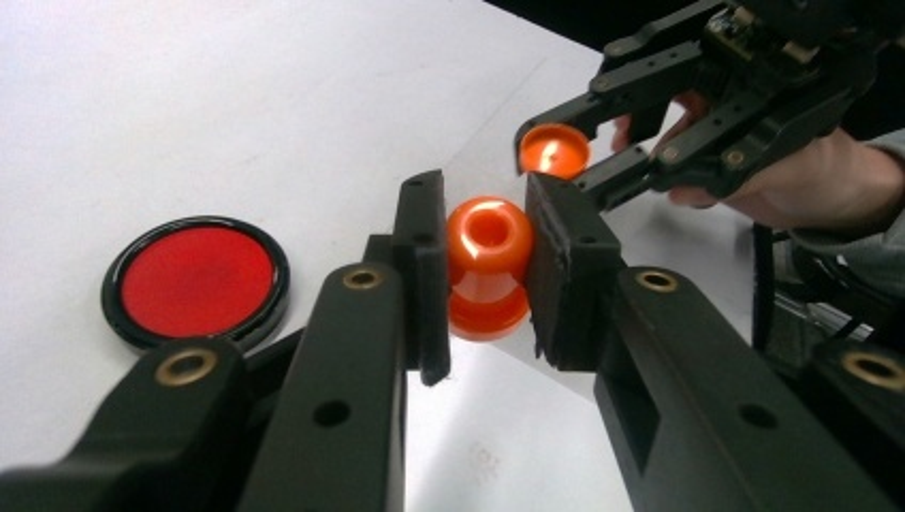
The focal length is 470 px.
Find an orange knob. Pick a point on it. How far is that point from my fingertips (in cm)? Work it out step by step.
Where the fingertips would meet: pixel (472, 236), depth: about 10.8 cm
Orange knob: pixel (487, 227), depth: about 10.1 cm
Forward = object depth - fingertip depth = 10.1 - 10.8 = -0.7 cm
Right of the fingertips: about 0.3 cm
Down from the fingertips: about -0.2 cm
Straight-line distance = sqrt(forward^2 + right^2 + down^2) = sqrt((-0.7)^2 + 0.3^2 + (-0.2)^2) = 0.8 cm
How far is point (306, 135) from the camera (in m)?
0.275
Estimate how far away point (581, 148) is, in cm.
18.2
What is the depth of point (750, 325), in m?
0.264
